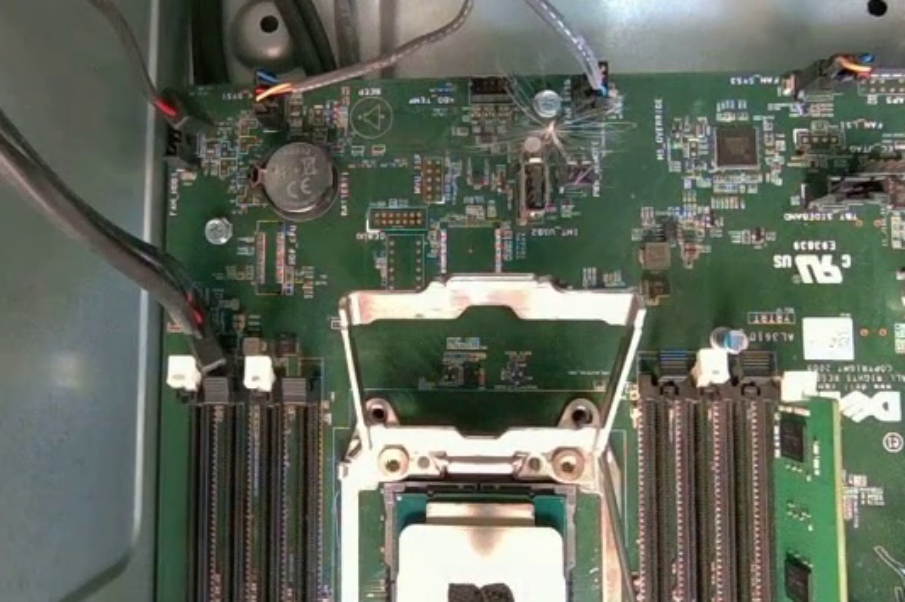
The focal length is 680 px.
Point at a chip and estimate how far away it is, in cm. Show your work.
Location: (736, 141)
Edge pixels: (737, 126), (737, 168)
Apparent size = 168 - 126 = 42 px
True size ≈ 1.2 cm
Depth = focal length × true size / apparent size = 680 × 1.2 / 42 = 19.4 cm
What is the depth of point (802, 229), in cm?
18.4
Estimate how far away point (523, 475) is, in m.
0.18
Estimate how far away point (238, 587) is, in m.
0.18
